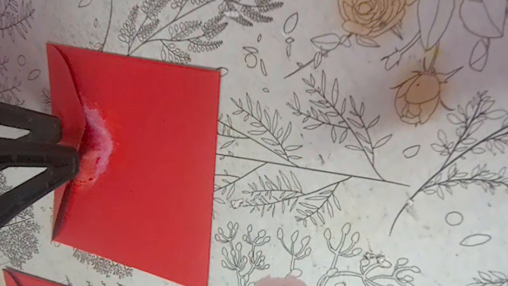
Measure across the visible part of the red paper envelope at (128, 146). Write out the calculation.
Real size ≈ 10.5 cm
Endpoints: (121, 262), (134, 58)
Apparent size = √((134 - 121)² + (262 - 58)²) = 204 px
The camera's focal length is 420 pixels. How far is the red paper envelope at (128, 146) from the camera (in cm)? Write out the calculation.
Distance = focal length × real size / apparent size = 420 × 10.5 / 204 = 21.6 cm
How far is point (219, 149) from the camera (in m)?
0.202
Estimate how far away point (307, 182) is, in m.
0.188
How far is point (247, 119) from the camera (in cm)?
19.3
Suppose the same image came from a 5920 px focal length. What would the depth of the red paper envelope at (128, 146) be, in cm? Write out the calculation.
Distance = focal length × real size / apparent size = 5920 × 10.5 / 204 = 304.7 cm
